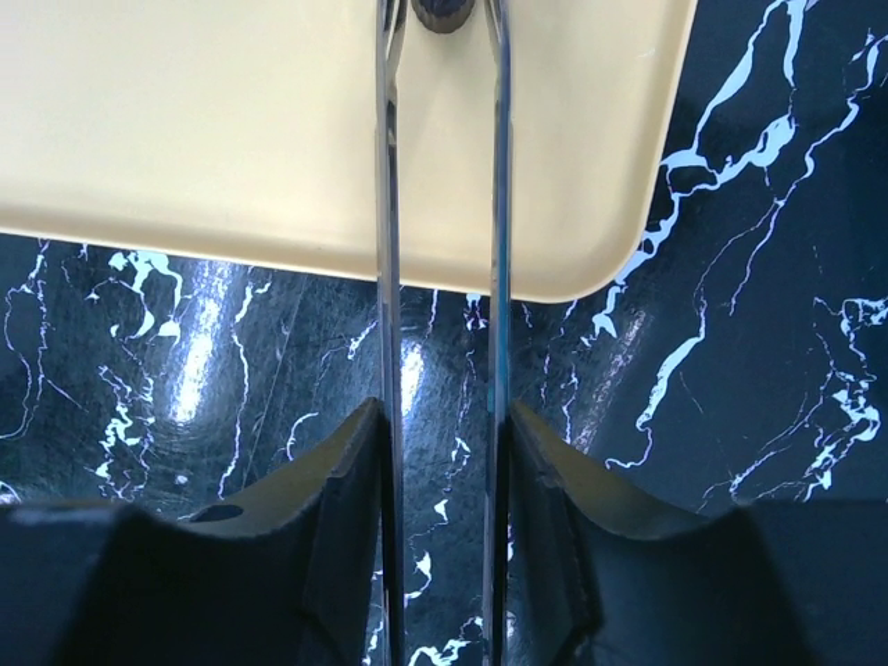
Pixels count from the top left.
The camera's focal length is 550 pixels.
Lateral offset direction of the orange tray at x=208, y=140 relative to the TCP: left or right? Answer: Left
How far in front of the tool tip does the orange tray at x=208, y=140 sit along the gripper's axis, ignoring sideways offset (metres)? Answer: About 0.110 metres
